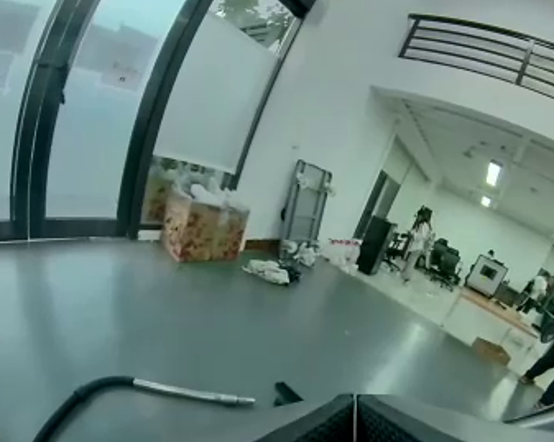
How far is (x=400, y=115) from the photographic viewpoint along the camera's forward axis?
379.4cm

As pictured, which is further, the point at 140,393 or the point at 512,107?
the point at 512,107

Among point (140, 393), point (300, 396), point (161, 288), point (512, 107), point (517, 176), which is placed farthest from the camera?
point (517, 176)

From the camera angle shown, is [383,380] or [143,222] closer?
[383,380]

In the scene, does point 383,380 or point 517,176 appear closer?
point 383,380

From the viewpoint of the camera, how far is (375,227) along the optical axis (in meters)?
4.183

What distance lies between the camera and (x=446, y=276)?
5.367 meters

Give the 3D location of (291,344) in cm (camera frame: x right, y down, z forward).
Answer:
(6.2, 73.2, 138.1)

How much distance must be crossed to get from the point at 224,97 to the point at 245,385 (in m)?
2.283

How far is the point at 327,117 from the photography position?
2.859 m

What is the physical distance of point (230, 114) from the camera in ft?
7.924

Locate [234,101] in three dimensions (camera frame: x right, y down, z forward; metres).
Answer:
(-0.427, -1.118, 2.375)

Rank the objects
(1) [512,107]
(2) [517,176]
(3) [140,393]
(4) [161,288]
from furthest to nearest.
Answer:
(2) [517,176], (1) [512,107], (4) [161,288], (3) [140,393]

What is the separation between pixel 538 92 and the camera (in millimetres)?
1624

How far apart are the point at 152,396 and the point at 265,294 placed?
1174 millimetres

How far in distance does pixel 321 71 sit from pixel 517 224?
663.4 centimetres

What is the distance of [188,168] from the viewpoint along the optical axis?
7.850 feet

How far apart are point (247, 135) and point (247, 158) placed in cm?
23.1

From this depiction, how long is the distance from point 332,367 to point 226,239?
1454 mm

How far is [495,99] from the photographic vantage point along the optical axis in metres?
1.950

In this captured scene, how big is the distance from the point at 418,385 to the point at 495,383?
98.0 cm

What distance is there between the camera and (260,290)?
1.978m

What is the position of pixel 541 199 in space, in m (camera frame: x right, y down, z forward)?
(5.097, -0.765, 3.254)
